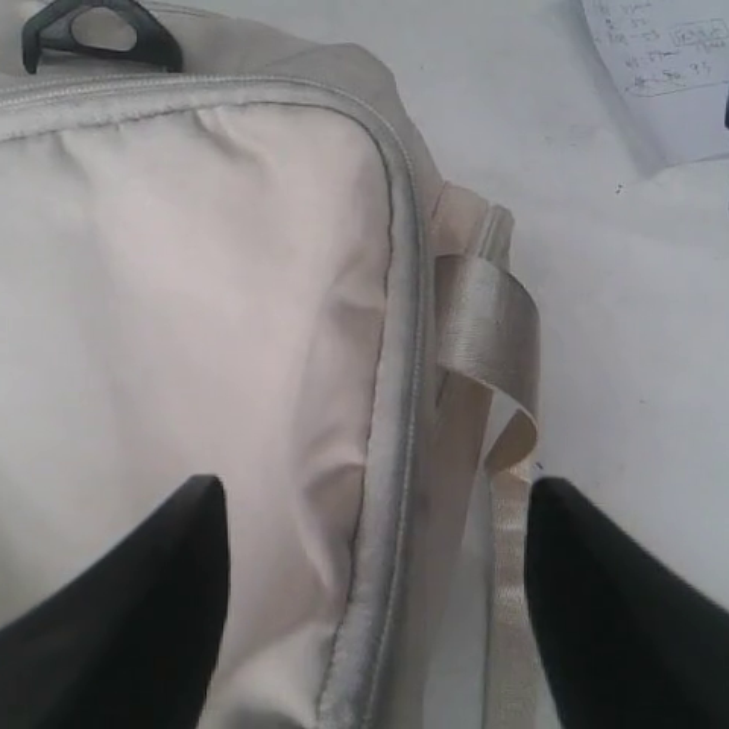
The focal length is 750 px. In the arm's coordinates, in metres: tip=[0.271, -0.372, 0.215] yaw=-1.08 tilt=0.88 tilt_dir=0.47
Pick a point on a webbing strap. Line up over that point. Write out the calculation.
Webbing strap: pixel (494, 327)
Spot straight below the gripper: (376, 557)
Error right in the image: about 0.034 m
Error up in the image: about 0.072 m
Image right, in the arm's axes = (cos(yaw), sin(yaw)) = (cos(-1.08), sin(-1.08)) = (0.471, -0.882)
Image up, in the arm's axes = (-sin(yaw), cos(yaw)) = (0.882, 0.471)
Move = error right * image right + error up * image up = 0.034 * (0.471, -0.882) + 0.072 * (0.882, 0.471) = (0.080, 0.004) m
Target = tip + move = (0.271, -0.372) + (0.080, 0.004) = (0.351, -0.368) m
Length of the move = sqrt(0.080^2 + 0.004^2) = 0.080 m
Lined up before moving (within 0.02 m)? 0.080 >= 0.02, so no
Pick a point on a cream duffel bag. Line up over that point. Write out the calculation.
Cream duffel bag: pixel (113, 304)
Spot straight below the gripper: (376, 557)
Error right in the image: about -0.068 m
Error up in the image: about 0.073 m
Image right, in the arm's axes = (cos(yaw), sin(yaw)) = (cos(-1.08), sin(-1.08)) = (0.471, -0.882)
Image up, in the arm's axes = (-sin(yaw), cos(yaw)) = (0.882, 0.471)
Move = error right * image right + error up * image up = -0.068 * (0.471, -0.882) + 0.073 * (0.882, 0.471) = (0.032, 0.094) m
Target = tip + move = (0.271, -0.372) + (0.032, 0.094) = (0.303, -0.278) m
Length of the move = sqrt(0.032^2 + 0.094^2) = 0.099 m
Lined up before moving (within 0.02 m)? 0.099 >= 0.02, so no
